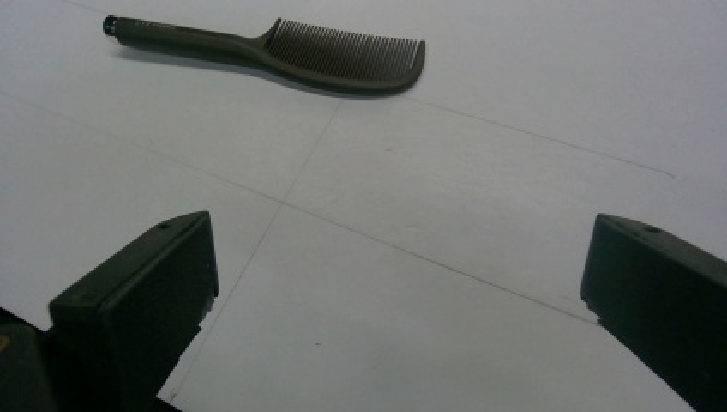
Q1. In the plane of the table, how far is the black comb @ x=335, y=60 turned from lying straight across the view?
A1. Roughly 14 degrees.

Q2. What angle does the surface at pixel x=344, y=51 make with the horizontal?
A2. Roughly 4 degrees.

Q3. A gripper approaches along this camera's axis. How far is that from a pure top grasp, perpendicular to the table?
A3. Roughly 25 degrees.

